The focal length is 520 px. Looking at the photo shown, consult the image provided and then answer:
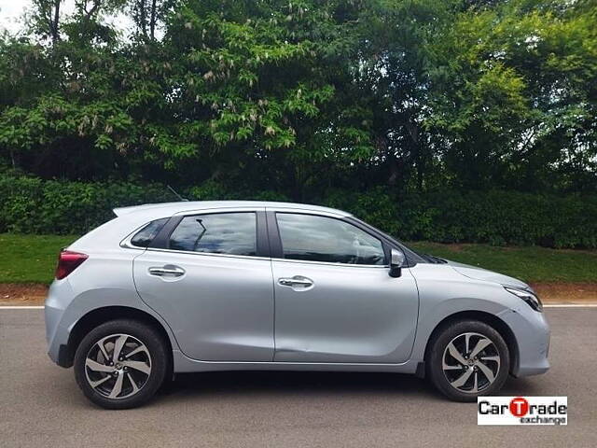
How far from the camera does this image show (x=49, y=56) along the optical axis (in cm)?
1262

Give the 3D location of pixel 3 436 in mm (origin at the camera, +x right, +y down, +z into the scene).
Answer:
(-2059, 1480, 3637)

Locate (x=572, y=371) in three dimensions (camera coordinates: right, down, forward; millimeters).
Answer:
(2717, 1458, 5176)

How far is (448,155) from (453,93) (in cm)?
337

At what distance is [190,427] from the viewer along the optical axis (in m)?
3.81

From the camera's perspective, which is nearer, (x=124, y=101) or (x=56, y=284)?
(x=56, y=284)

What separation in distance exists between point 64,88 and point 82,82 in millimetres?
519

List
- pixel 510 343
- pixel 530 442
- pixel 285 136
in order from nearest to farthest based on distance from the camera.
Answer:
pixel 530 442 < pixel 510 343 < pixel 285 136

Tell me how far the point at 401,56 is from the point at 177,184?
6.57 m

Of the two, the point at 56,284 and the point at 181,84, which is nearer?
the point at 56,284

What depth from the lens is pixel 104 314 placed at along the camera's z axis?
4195mm

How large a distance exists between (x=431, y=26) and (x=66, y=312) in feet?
31.1

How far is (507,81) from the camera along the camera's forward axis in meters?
10.4

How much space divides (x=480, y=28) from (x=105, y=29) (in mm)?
9044

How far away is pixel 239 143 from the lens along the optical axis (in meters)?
12.1

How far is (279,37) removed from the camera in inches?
445

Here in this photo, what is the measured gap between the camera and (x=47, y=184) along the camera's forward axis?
42.3ft

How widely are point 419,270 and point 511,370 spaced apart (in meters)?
1.14

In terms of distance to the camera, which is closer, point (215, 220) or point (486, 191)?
point (215, 220)

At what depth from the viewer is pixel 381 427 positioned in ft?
12.6

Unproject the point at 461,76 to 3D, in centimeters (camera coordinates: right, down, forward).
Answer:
(345, -313, 1105)

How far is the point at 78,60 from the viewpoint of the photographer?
12.6m

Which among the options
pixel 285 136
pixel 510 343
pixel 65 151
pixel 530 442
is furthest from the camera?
pixel 65 151
